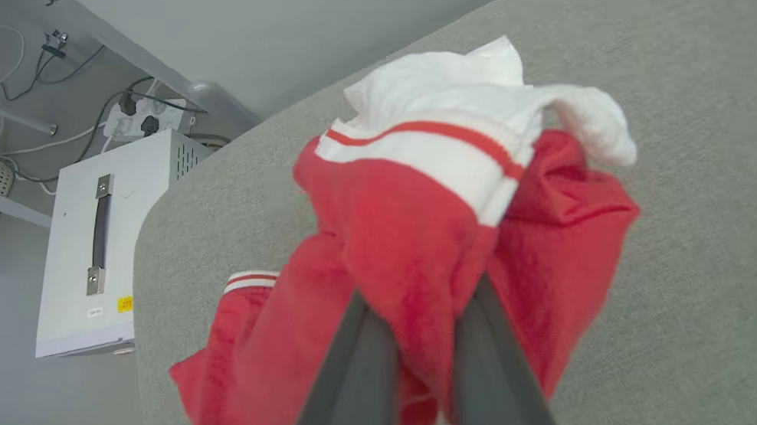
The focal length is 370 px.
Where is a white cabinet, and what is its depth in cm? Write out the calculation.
Pixel: (73, 258)
Opposite edges: (60, 356), (142, 138)
Size in the image = √((142 − 60)² + (356 − 138)²) = 233 px
True size ≈ 36.2 cm
Depth = focal length × true size ÷ size in the image = 370 × 36.2 ÷ 233 = 57.5 cm
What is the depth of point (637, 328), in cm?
20.5
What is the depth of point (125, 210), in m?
0.60
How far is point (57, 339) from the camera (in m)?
0.55
